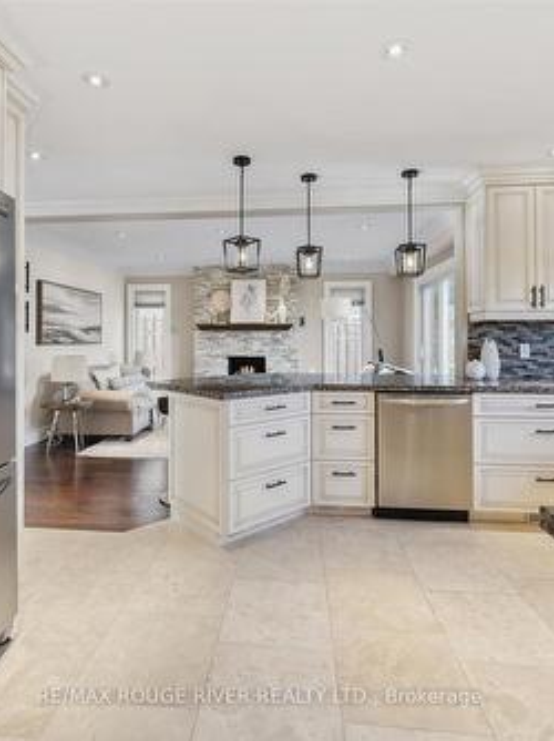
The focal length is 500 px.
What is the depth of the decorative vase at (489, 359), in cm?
372.5
